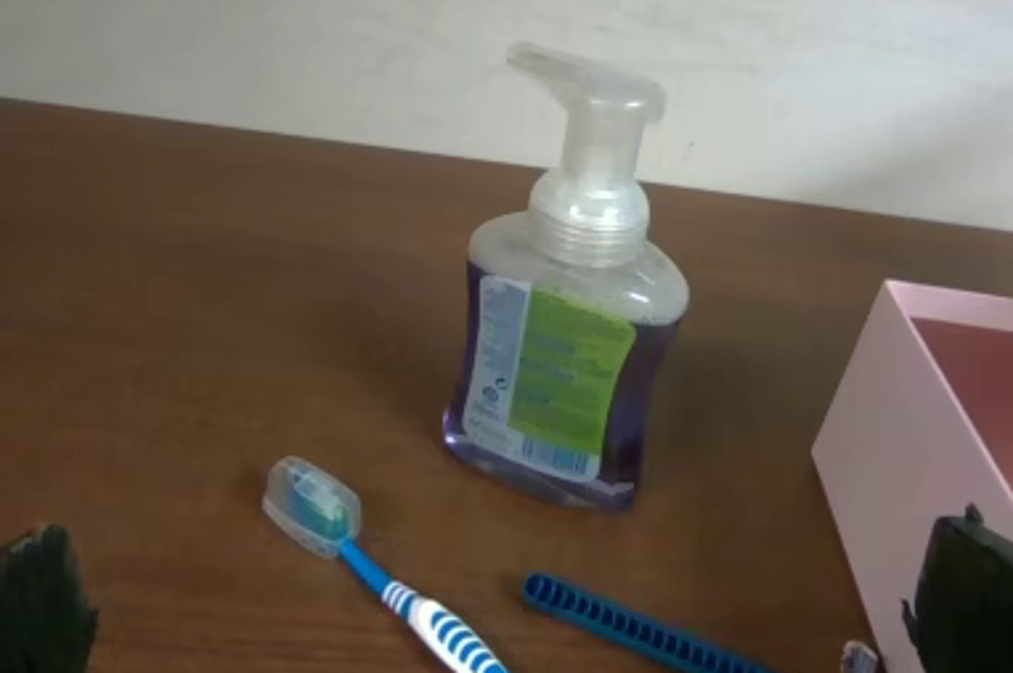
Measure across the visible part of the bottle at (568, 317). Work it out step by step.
Physical span ≈ 16.4 cm
Edge pixels: (531, 491), (621, 73)
Apparent span = √((621 − 531)² + (491 − 73)²) = 428 px
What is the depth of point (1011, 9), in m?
0.569
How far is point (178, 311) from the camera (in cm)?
41.8
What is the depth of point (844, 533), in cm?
34.0
